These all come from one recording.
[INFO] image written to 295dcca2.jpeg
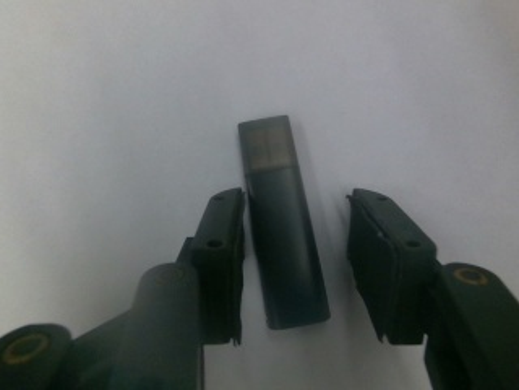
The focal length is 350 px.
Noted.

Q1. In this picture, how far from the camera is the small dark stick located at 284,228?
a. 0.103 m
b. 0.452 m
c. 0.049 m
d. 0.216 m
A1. a

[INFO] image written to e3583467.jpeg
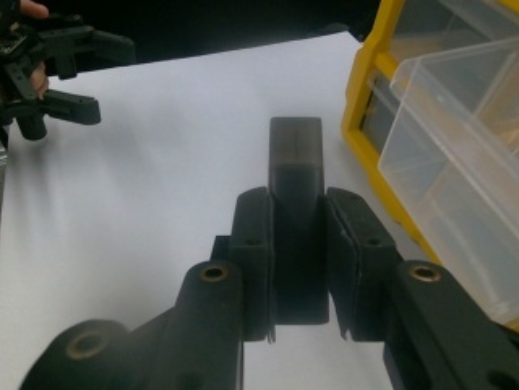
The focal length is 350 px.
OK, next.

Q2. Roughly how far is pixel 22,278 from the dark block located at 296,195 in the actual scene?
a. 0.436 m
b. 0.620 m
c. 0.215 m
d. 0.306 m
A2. d

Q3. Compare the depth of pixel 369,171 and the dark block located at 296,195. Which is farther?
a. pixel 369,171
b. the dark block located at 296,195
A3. a

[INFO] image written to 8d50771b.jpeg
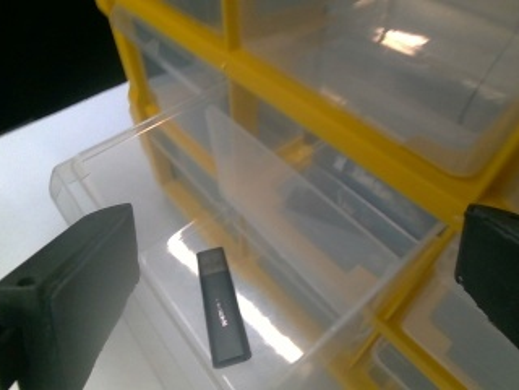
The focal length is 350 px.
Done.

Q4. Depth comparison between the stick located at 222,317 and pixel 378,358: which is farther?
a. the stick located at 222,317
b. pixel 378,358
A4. b

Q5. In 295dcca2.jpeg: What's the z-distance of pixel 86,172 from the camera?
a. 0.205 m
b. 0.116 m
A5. b

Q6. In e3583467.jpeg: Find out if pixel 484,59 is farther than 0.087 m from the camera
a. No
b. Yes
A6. b

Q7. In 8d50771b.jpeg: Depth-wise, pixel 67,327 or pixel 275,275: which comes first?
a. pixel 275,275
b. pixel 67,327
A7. b

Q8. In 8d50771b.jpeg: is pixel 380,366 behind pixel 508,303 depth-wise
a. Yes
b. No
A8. a

